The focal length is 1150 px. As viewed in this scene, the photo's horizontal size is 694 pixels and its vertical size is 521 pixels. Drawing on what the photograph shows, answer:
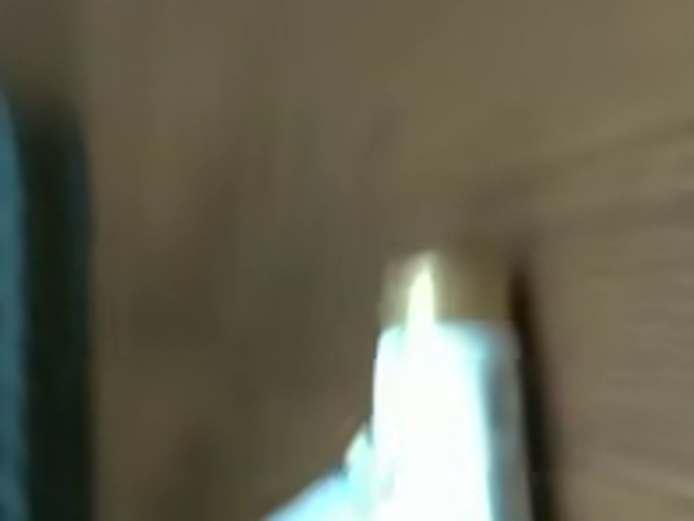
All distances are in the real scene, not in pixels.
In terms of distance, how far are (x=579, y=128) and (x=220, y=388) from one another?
0.869 feet

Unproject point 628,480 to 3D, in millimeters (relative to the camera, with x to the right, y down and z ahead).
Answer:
(95, 74, 373)

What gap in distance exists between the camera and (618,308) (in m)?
0.379

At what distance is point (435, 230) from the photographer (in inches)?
17.98

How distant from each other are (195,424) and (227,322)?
0.204 feet

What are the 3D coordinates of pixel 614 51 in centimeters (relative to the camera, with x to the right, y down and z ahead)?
(9.2, -7.1, 38.3)

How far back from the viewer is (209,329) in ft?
1.965

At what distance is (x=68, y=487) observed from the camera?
70.0 cm

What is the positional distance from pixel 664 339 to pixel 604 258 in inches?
1.47

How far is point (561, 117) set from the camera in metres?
0.401

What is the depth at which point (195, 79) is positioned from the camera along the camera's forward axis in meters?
0.612

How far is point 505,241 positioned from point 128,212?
30.6cm

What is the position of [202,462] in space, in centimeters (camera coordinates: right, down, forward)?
(-7.0, 10.4, 60.1)

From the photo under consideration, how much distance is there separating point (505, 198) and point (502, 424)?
8.6 cm

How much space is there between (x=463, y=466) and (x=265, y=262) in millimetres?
207

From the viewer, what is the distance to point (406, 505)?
0.386 meters

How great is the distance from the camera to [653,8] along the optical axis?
36.9 centimetres

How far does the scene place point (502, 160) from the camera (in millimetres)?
426
